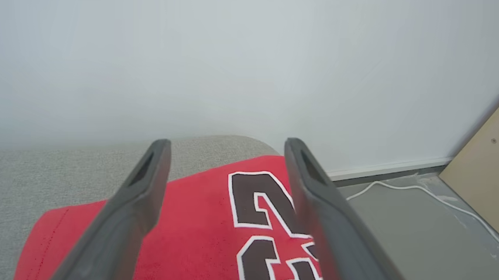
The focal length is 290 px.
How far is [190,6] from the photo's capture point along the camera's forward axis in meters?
0.375

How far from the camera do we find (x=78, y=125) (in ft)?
1.446

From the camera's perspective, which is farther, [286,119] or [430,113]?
[430,113]

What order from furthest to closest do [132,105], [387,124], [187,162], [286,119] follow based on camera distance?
[387,124] > [286,119] > [132,105] > [187,162]

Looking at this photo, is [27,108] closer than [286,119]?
Yes

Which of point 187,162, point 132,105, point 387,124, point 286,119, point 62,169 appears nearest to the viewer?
point 62,169

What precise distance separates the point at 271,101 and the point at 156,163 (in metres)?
0.464

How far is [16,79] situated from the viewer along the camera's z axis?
359 millimetres

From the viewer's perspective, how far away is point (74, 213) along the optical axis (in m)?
0.210

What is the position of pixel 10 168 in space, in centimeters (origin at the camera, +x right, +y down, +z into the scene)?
(-23.7, 2.8, 27.3)

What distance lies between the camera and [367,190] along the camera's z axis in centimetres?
85.1

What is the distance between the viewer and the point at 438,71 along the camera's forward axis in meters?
0.659

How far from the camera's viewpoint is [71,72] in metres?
0.380

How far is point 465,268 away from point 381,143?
1.138ft

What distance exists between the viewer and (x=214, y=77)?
46.6 cm

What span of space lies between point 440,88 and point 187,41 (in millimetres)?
630

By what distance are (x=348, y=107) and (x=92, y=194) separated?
52.6 centimetres

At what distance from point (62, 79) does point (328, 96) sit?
1.535ft

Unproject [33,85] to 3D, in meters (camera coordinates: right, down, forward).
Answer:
(-0.298, -0.075, 0.374)

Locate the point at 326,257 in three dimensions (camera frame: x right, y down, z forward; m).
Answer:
(0.018, 0.028, 0.072)

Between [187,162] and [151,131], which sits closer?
[187,162]

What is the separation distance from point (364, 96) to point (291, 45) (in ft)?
0.789

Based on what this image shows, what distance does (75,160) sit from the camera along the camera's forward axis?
30.1cm
